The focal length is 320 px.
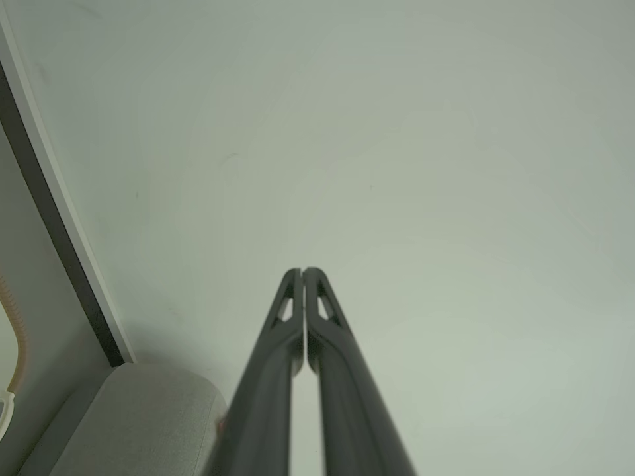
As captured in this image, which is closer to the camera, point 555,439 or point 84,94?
point 84,94

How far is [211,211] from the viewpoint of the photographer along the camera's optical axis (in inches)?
22.78

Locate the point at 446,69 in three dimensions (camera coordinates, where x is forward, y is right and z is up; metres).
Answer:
(0.480, 0.185, 0.242)

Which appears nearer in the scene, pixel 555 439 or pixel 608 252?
pixel 608 252

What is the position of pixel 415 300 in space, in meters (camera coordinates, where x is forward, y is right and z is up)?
(0.688, 0.205, -0.132)

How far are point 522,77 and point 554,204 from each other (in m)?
0.233

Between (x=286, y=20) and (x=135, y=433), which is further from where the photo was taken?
(x=135, y=433)

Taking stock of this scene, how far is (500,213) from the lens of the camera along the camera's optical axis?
0.593m

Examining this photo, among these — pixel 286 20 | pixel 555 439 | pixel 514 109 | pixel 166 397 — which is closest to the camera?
pixel 286 20

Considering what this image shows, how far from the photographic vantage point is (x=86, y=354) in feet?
2.243

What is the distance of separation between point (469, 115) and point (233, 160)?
1.235 feet

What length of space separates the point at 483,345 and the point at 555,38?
0.604 metres

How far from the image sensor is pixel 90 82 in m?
0.469

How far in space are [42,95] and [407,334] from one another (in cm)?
81.9

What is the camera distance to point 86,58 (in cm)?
45.4

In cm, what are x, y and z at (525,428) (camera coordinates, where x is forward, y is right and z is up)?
(92.3, 60.1, -55.1)

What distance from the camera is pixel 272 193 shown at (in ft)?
1.854

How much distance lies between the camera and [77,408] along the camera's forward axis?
57.4 centimetres

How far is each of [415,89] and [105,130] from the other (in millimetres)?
490

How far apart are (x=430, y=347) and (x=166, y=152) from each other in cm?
69.0

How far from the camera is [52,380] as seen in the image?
0.584 metres

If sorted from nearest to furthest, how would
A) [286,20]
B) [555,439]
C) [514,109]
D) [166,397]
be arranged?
[286,20], [514,109], [166,397], [555,439]

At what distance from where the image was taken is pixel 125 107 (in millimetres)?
489
